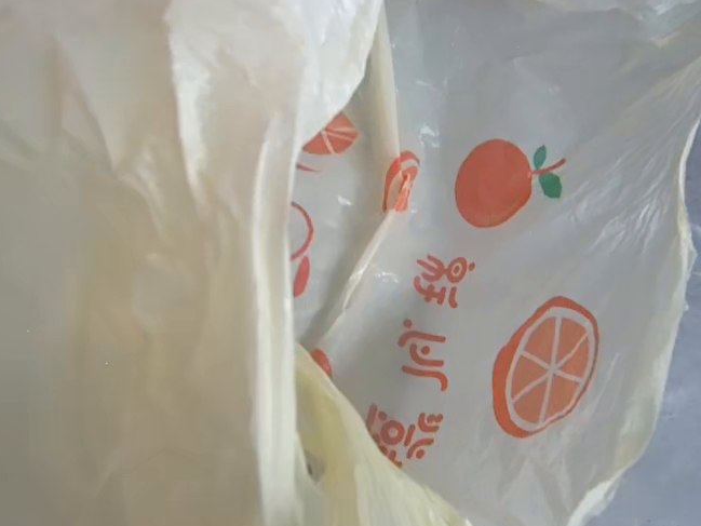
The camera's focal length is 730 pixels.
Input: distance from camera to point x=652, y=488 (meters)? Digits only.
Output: 0.360
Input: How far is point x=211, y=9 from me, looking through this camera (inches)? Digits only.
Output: 4.5
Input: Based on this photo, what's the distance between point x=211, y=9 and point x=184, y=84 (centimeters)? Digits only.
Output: 1.3
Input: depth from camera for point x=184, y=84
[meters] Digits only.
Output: 0.112
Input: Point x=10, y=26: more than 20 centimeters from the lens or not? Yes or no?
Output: no
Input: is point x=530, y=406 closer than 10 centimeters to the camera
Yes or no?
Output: no
